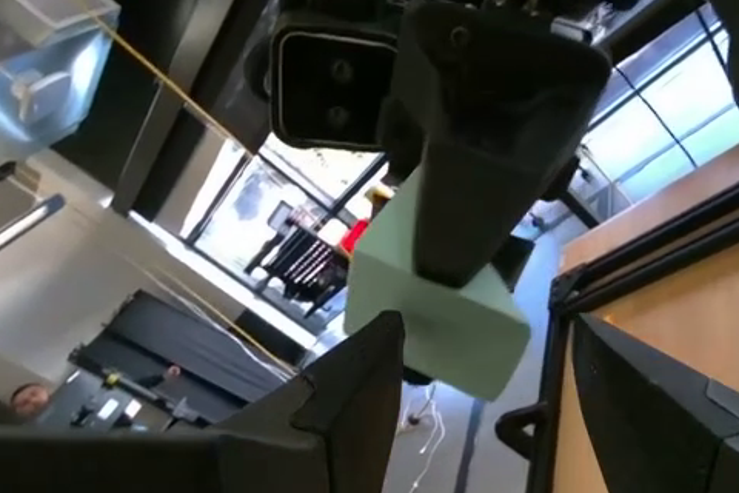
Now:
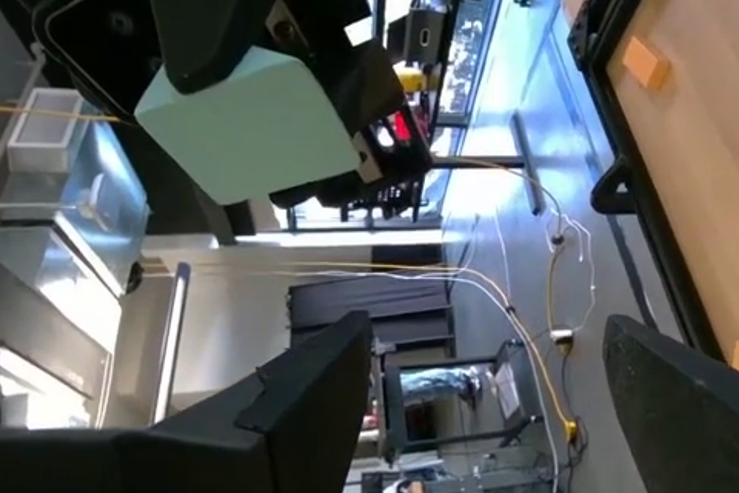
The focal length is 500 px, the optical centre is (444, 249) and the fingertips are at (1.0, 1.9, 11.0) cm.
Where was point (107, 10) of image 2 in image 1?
[340, 54]
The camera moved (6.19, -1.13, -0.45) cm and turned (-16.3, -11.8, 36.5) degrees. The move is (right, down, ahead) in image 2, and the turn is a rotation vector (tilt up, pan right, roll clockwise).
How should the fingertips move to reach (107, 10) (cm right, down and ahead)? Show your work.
In image 1: (340, 54)
Lens distortion: small
Corrected for the turn = (340, 54) rotated by (16.3, 11.8, -36.5) degrees = (281, -26)
Shift in x = 281 - 107 = 174 px
Pixels from centre = 281 - 444 = -163 px
Depth = (focal length × move right - pixels from centre × move ahead) / shift = (500 × 6.19 - (-163) × (-0.45)) / 174 = (3095 - 73.35) / 174 = 3021.65 / 174 = 17.4 cm
Right of the camera ≈ -11.9 cm
Down from the camera ≈ -8.4 cm
Offset = (right, down, depth) - fingertips = (-11.9, -8.4, 17.4) - (1.0, 1.9, 11.0) = (-12.9, -10.3, 6.4) cm
Between the fingers? no
